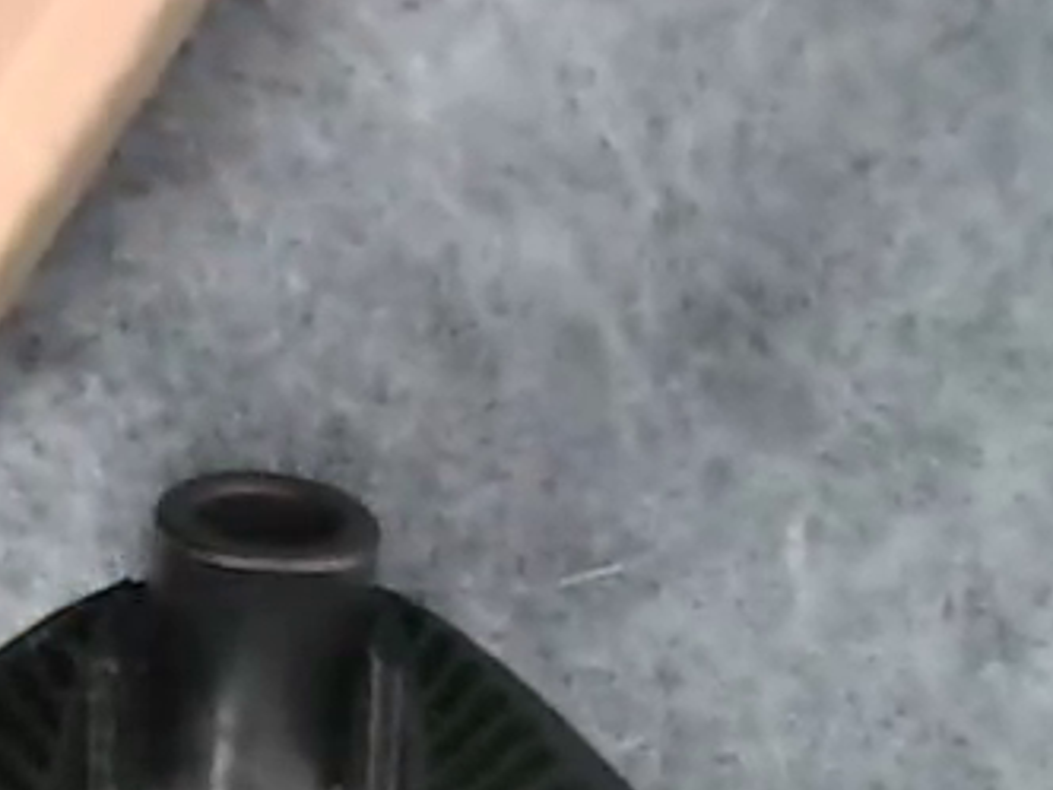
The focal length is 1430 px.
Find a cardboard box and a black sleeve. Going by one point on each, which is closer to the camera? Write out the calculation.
Cardboard box: pixel (23, 179), depth ≈ 8.4 cm
Black sleeve: pixel (242, 737), depth ≈ 11.1 cm
Depths: 8.4 < 11.1
Closer: cardboard box
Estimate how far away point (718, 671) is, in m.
0.133
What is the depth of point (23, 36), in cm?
12.3
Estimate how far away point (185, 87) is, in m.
0.125
